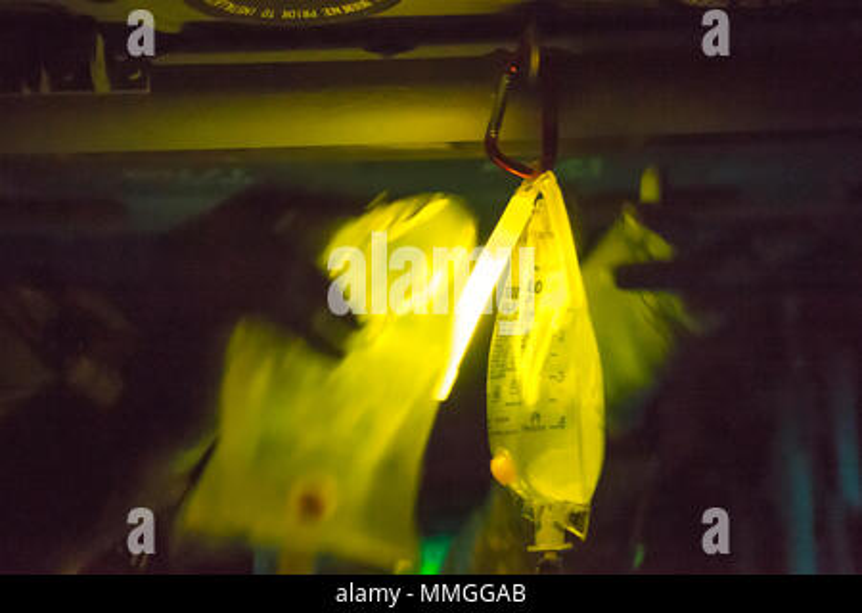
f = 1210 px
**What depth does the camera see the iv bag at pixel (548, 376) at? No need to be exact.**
That's 65 centimetres.

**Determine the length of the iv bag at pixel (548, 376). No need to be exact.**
Roughly 20 centimetres.

